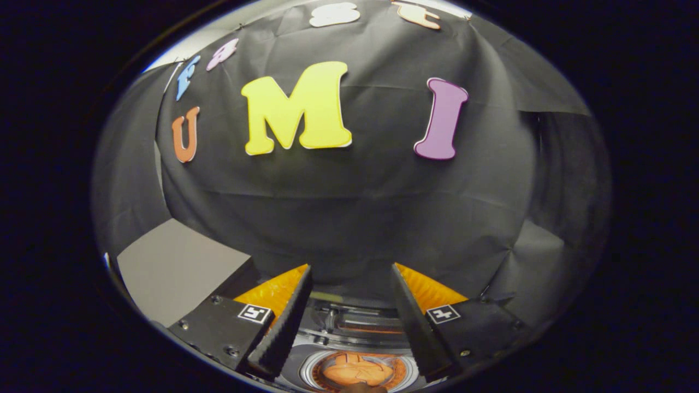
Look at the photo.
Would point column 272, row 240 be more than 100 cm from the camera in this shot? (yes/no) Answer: no
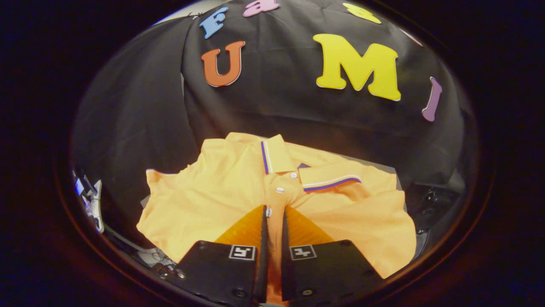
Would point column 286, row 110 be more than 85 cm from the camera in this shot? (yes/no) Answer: no
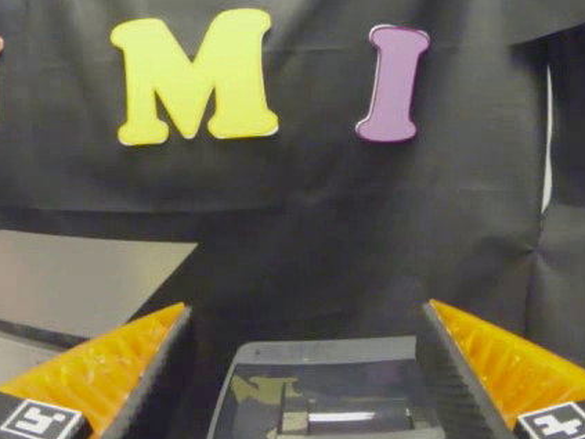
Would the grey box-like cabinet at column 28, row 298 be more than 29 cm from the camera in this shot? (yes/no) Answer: yes
